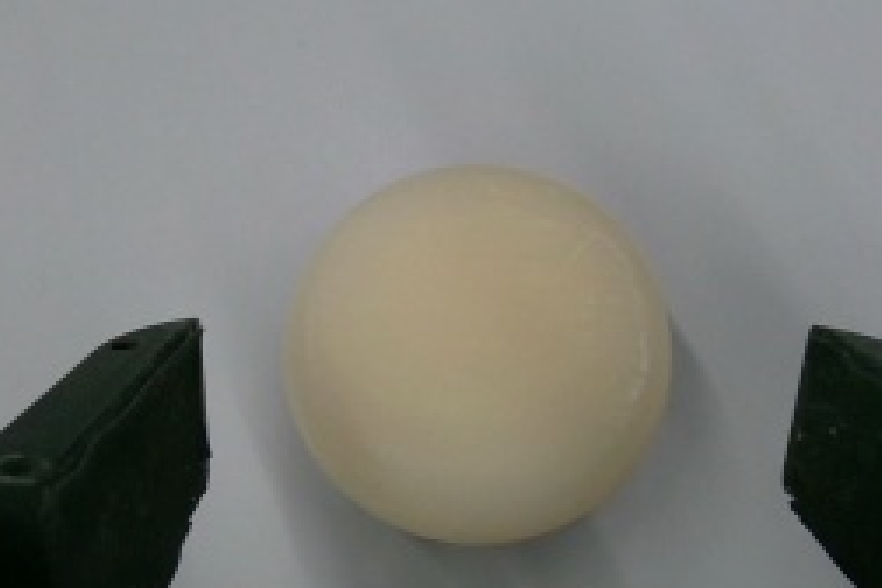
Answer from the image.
The soap measures 6.5cm across.
The soap lies at roughly 12.7cm from the camera.
